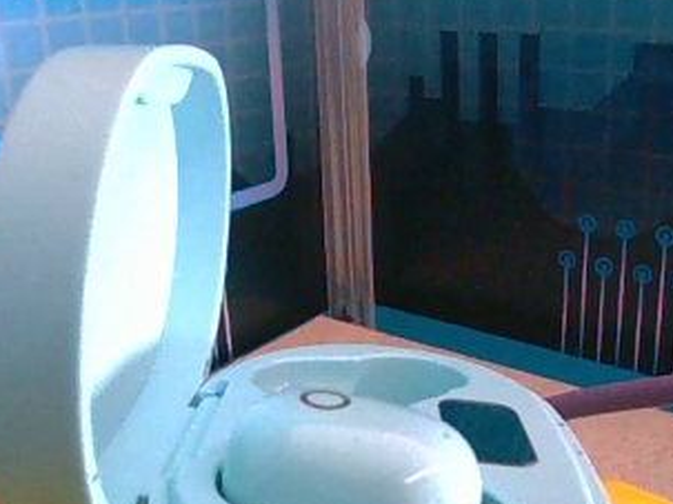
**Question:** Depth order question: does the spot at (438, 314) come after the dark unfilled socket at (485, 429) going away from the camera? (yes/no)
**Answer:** yes

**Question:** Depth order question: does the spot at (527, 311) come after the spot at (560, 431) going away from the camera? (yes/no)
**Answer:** yes

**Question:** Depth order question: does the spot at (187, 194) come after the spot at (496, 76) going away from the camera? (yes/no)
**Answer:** no

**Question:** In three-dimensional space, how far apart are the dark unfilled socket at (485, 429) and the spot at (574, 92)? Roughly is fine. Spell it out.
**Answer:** seventy-two centimetres

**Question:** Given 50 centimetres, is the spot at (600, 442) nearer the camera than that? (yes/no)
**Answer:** no

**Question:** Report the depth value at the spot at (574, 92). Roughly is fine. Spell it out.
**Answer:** seventy-six centimetres

